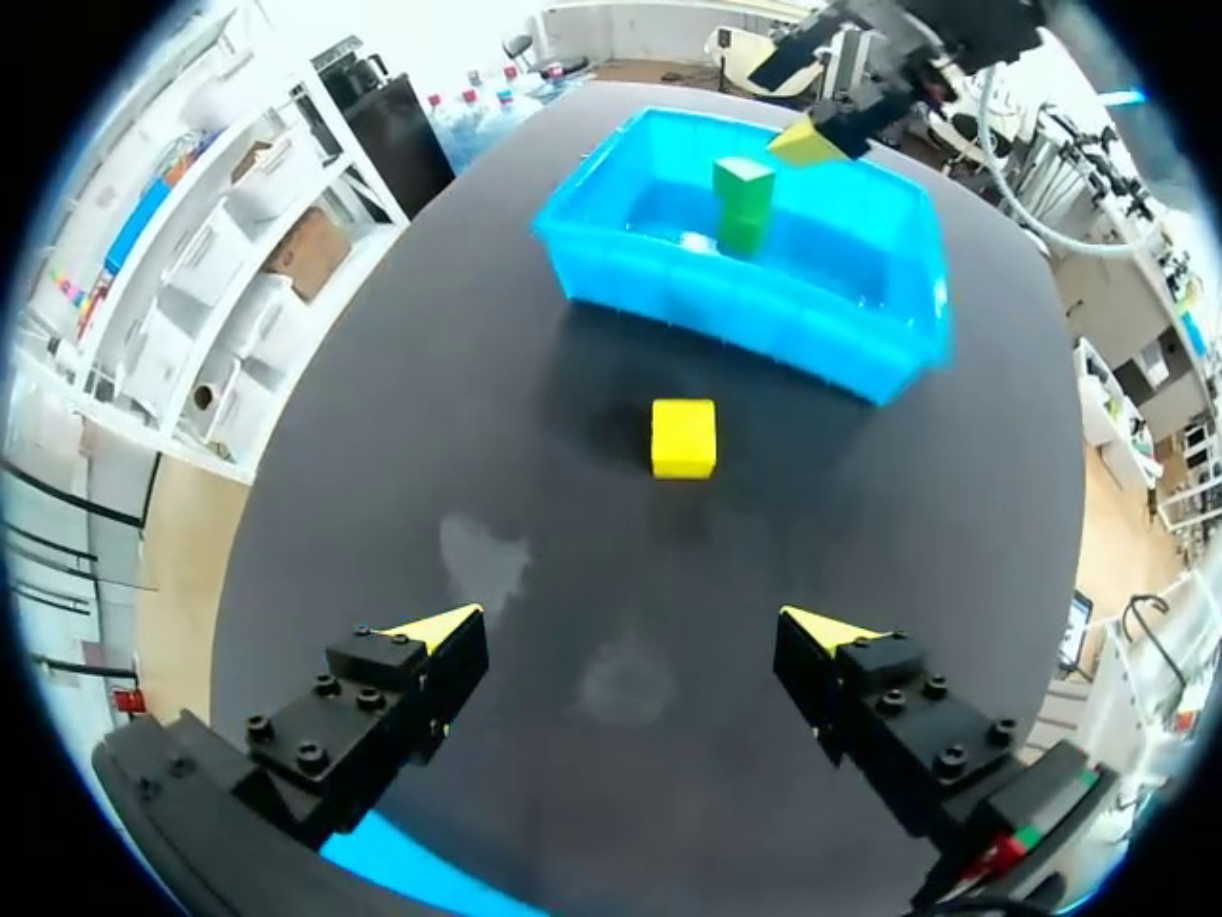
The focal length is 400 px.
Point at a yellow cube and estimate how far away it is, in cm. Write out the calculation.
Location: (684, 421)
Edges: (652, 439), (715, 439)
Apparent size = 715 - 652 = 63 px
Real size ≈ 3.0 cm
Depth = focal length · real size / apparent size = 400 · 3.0 / 63 = 19.0 cm
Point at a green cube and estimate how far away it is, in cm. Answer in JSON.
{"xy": [745, 182], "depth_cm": 19.4}
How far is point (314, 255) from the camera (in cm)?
93.9
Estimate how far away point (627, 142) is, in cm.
21.3
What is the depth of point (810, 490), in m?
0.21
